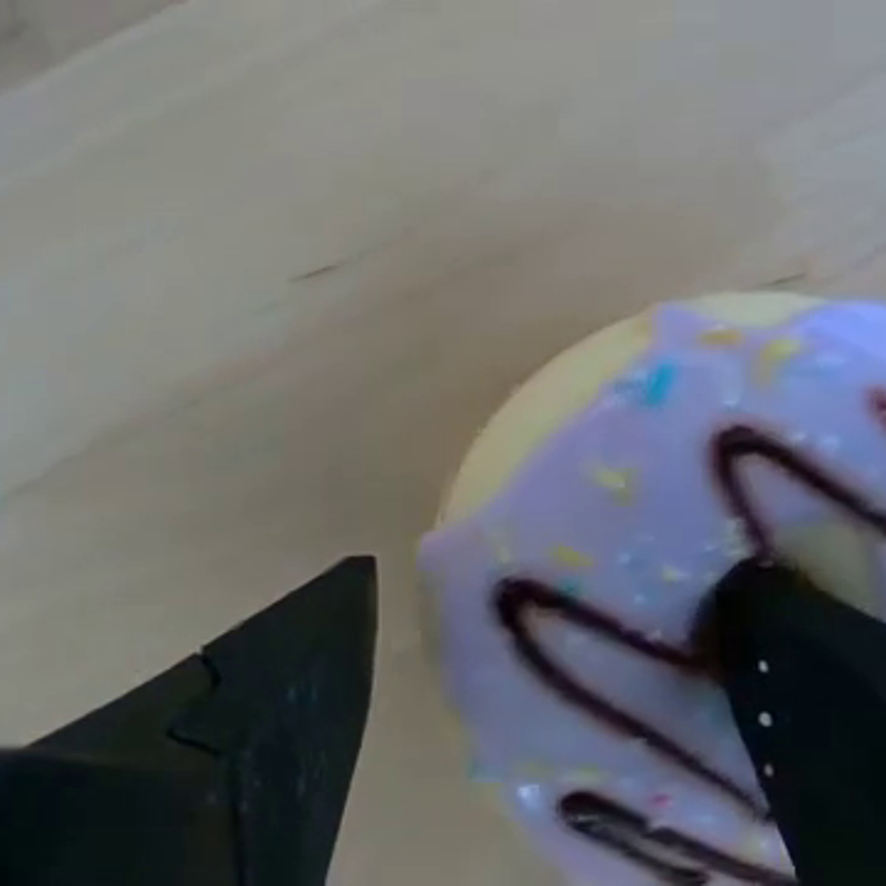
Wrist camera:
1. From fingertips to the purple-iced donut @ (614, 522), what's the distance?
~1.0 in
